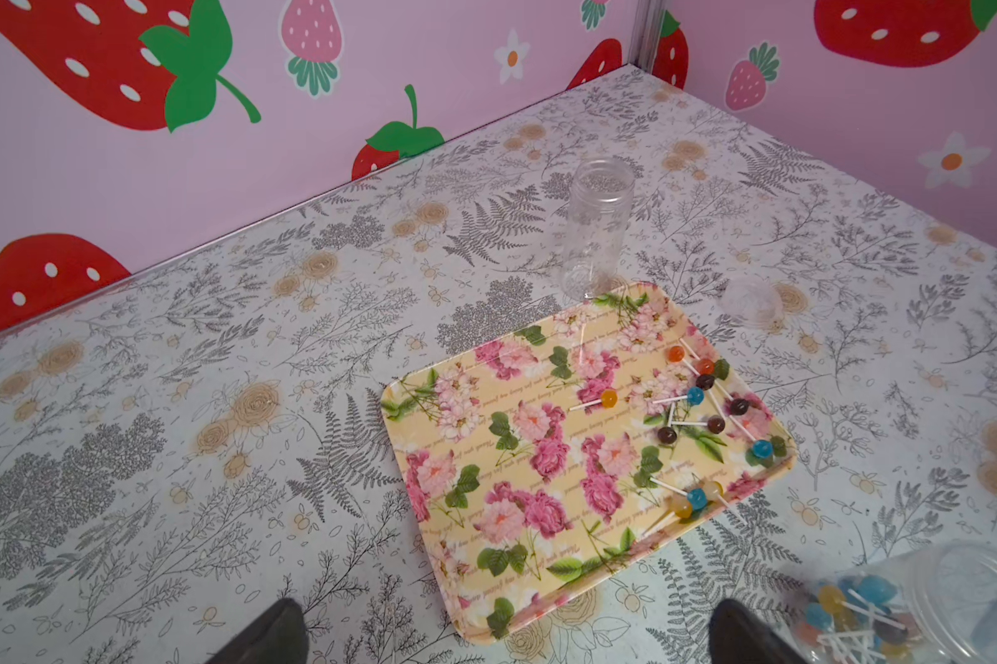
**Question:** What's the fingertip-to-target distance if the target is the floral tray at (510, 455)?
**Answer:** About 0.247 m

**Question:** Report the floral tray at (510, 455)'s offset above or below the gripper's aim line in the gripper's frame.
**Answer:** Down 0.121 m

